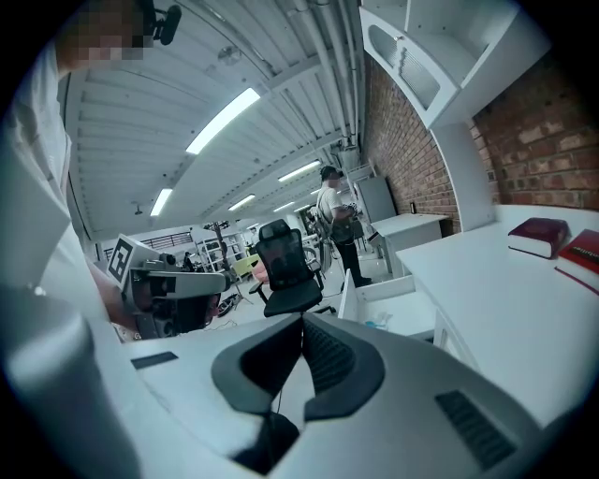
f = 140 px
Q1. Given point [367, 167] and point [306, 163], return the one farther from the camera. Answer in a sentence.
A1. It's point [306, 163].

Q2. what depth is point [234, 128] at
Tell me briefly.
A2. Maybe 6.1 ft.

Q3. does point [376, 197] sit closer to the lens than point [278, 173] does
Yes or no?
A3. yes

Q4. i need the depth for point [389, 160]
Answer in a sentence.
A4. The depth is 5.9 ft.

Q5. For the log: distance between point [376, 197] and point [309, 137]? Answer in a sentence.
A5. It's about 6.7 ft.

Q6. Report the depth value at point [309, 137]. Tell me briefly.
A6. 9.1 ft.

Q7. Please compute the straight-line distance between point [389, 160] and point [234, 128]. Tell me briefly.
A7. Looks like 8.4 ft.

